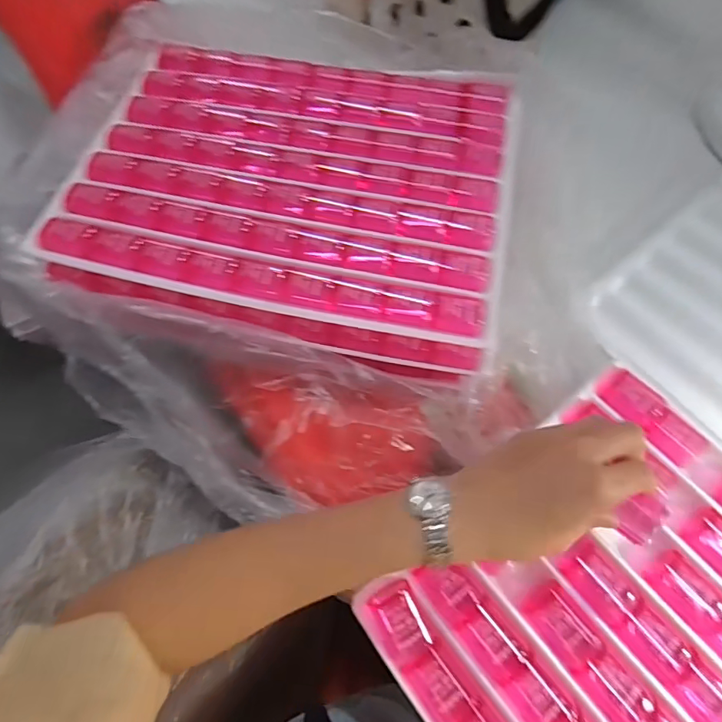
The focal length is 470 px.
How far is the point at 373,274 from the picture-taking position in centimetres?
37.9

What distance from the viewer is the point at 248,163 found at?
435 millimetres

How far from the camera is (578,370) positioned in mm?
396

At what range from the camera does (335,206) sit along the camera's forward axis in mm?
407

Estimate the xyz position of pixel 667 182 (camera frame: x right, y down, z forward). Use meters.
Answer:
(0.339, -0.198, 0.515)

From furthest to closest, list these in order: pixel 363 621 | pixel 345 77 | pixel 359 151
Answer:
1. pixel 345 77
2. pixel 359 151
3. pixel 363 621

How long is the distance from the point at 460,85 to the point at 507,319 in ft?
0.852

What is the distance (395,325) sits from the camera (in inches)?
14.78

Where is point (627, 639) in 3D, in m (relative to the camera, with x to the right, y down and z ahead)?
(0.177, 0.185, 0.310)

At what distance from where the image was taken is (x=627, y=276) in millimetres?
466

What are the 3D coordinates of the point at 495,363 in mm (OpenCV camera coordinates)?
(111, 2, 384)

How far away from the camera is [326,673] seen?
0.747 metres

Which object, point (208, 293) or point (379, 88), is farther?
point (379, 88)

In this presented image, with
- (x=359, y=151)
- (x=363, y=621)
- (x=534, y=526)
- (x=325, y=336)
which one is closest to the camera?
(x=534, y=526)

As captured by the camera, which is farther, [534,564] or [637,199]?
[637,199]

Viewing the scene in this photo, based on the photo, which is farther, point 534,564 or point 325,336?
point 325,336

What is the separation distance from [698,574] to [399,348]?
0.864 feet

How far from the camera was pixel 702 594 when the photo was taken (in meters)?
0.320

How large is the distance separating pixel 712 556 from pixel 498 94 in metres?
0.442

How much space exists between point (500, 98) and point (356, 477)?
15.47 inches

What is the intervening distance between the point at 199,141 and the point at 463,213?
26.0cm

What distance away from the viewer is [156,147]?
439mm

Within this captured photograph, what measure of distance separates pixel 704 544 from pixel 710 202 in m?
0.349
